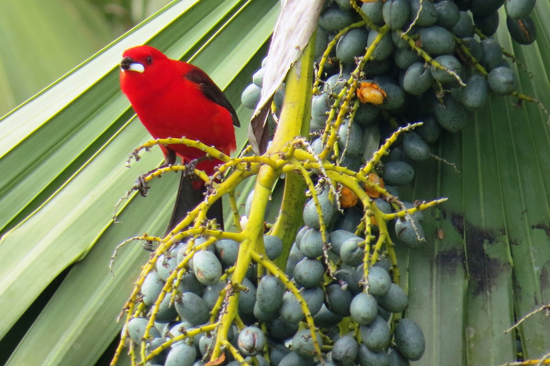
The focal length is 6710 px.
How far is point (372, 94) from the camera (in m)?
4.47
